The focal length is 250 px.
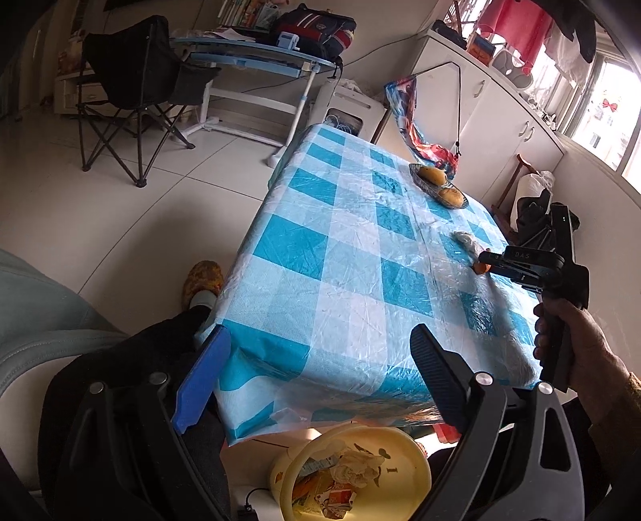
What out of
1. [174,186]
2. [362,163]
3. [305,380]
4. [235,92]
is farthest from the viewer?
[235,92]

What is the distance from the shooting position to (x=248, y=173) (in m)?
1.05

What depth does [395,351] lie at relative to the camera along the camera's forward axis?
163mm

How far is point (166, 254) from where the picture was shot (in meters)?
0.63

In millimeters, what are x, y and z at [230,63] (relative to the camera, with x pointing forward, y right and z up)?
(788, -392, 881)

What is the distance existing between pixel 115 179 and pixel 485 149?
1882mm

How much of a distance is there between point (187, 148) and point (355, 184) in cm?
110.9

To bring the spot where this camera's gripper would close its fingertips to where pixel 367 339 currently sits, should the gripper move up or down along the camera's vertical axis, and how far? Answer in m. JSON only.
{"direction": "down", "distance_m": 0.020}

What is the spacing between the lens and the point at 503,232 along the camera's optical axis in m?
1.16

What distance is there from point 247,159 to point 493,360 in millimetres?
1242

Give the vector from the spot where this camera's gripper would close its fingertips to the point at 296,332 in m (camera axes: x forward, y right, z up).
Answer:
(0.017, -0.014, -0.009)

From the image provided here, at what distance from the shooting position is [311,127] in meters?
0.45

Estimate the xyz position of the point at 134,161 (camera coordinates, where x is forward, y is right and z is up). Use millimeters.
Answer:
(827, -845, 454)

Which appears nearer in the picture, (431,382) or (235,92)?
(431,382)

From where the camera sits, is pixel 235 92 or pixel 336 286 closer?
pixel 336 286

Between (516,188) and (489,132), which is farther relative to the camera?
(516,188)

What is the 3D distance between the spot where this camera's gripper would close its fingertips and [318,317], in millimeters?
32

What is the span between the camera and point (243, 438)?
17.3cm

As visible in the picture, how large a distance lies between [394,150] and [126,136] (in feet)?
4.97

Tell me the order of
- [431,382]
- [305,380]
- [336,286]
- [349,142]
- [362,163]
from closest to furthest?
[431,382] < [305,380] < [336,286] < [362,163] < [349,142]

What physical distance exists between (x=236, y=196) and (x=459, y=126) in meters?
1.19

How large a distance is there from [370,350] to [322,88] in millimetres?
1275

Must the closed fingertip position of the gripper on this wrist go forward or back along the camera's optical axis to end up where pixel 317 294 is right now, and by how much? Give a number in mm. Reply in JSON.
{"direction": "forward", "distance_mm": 45}

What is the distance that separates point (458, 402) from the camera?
62mm

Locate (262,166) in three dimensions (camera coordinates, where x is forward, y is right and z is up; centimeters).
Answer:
(112.8, -27.4, 46.2)

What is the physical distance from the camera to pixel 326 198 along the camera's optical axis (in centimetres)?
27.2

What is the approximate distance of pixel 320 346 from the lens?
0.15 metres
